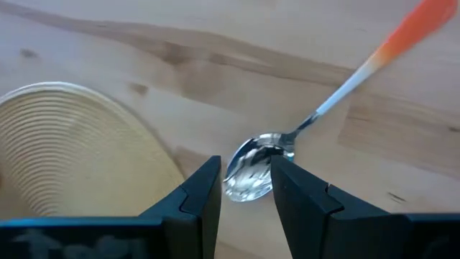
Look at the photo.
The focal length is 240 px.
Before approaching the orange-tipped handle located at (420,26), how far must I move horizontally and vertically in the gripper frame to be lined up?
11.9 centimetres to the right, 6.5 centimetres up.
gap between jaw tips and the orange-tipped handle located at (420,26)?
~15.5 centimetres.
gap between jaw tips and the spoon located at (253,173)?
~7.3 centimetres.
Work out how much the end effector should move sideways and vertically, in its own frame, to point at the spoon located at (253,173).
0.8 centimetres to the right, 4.0 centimetres down.
